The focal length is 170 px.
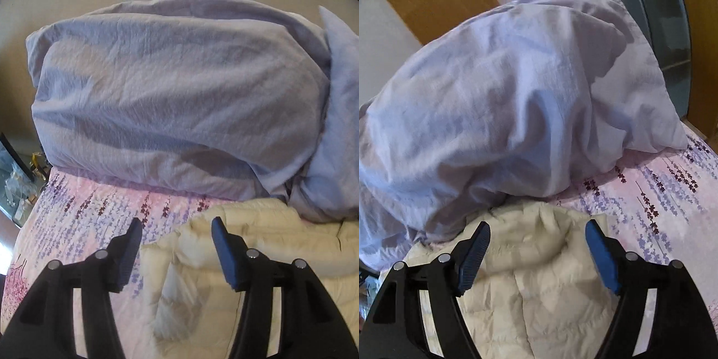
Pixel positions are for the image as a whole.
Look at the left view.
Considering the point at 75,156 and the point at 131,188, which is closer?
the point at 75,156

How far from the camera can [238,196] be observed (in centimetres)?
28.9

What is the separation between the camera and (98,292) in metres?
0.055

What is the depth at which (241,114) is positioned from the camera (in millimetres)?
179

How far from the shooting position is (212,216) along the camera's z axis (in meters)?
0.247

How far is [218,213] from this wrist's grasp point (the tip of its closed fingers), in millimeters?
135

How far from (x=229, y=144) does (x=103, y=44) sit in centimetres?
22.2

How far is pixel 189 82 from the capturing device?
16.5 cm

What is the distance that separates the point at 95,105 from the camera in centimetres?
19.5

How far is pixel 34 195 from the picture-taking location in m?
0.590

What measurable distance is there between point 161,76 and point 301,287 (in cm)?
21.7

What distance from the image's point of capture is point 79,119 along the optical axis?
0.241m

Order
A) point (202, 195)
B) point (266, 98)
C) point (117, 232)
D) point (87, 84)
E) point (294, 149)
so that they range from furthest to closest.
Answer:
point (202, 195)
point (117, 232)
point (294, 149)
point (87, 84)
point (266, 98)

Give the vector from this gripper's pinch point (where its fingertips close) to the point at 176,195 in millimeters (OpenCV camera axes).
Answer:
(-4, -5, 183)

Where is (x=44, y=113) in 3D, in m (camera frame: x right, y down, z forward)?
(-0.276, -0.135, 0.246)

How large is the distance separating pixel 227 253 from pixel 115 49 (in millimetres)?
245

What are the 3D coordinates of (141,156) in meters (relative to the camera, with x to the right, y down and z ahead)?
(-0.058, -0.035, 0.256)

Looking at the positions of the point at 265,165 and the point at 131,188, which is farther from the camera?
the point at 131,188

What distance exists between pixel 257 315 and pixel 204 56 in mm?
213

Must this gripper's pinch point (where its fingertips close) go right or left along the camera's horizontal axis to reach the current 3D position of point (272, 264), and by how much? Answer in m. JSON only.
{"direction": "right", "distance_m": 0.048}

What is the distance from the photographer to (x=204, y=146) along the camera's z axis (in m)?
0.242

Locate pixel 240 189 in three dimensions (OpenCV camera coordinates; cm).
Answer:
(10.3, 1.6, 27.7)

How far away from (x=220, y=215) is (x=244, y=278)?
0.187 m

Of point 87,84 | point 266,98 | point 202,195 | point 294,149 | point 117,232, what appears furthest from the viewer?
point 202,195

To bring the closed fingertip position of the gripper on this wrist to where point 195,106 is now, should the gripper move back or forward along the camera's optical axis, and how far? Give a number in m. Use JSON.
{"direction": "forward", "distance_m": 0.051}

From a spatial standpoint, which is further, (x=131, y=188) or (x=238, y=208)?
(x=131, y=188)

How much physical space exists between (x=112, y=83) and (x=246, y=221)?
0.270m
